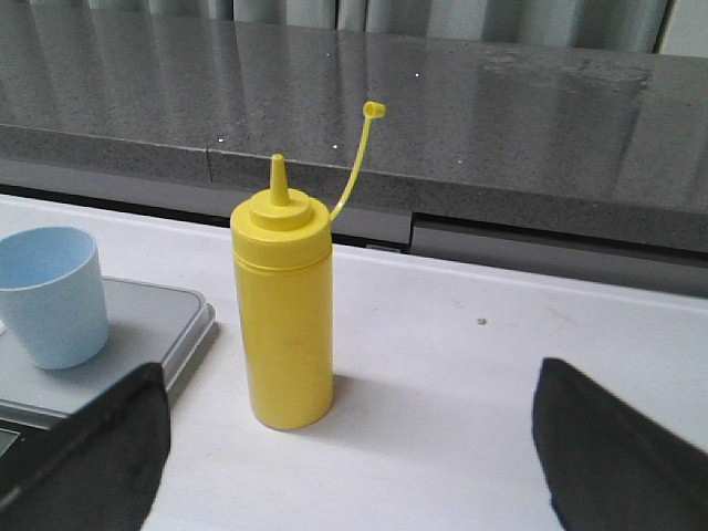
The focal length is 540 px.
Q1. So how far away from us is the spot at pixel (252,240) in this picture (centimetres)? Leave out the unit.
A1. 30.1

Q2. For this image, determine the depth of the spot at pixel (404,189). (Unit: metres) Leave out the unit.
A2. 0.548

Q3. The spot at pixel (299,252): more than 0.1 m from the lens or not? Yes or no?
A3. yes

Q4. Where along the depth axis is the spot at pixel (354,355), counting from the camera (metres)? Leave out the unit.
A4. 0.465

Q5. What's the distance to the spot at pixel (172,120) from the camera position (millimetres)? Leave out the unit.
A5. 658

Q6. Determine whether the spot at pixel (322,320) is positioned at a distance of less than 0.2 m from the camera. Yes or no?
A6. no

